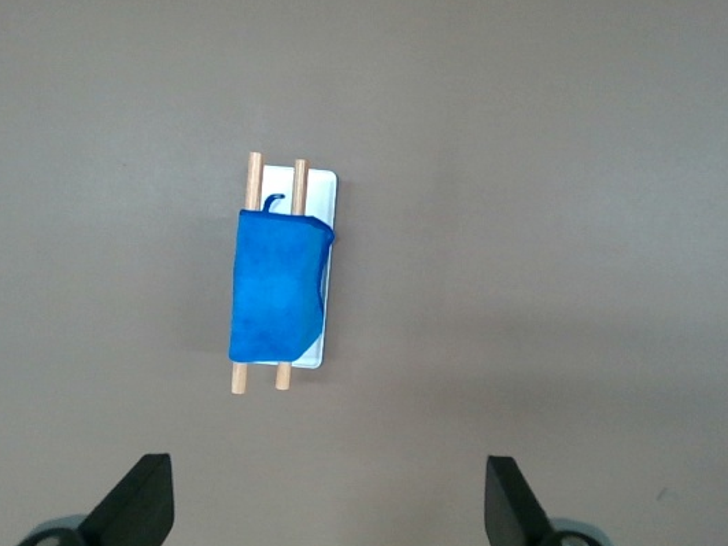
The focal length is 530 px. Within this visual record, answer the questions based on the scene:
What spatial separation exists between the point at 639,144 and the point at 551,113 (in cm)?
11.3

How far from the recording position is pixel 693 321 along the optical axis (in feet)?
2.131

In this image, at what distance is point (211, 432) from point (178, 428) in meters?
0.042

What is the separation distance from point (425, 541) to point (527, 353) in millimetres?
273

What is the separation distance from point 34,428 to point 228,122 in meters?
0.460

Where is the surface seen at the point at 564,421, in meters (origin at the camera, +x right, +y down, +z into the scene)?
(0.250, 0.186, 0.658)

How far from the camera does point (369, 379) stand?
659 millimetres

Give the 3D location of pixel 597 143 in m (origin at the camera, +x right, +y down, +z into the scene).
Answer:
(0.280, -0.155, 0.641)

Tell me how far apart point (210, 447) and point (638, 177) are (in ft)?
2.051

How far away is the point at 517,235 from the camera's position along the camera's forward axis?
648 mm

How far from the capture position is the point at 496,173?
2.114ft

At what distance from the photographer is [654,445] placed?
65.8 cm

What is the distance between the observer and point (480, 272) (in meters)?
0.651

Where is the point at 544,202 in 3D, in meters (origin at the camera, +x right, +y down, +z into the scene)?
(0.219, -0.085, 0.645)

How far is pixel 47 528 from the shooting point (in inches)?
4.76

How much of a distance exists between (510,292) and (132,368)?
0.481 metres

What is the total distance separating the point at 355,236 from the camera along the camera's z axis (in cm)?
65.1

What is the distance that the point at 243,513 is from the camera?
0.670m
